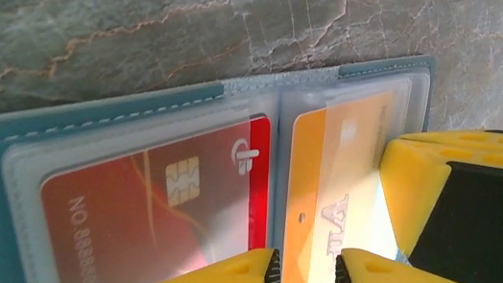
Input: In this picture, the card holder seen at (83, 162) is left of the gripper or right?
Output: Left
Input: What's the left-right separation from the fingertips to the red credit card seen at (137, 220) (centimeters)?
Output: Left: 3.7cm
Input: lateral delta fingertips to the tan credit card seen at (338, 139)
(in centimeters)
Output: Right: 0.9cm
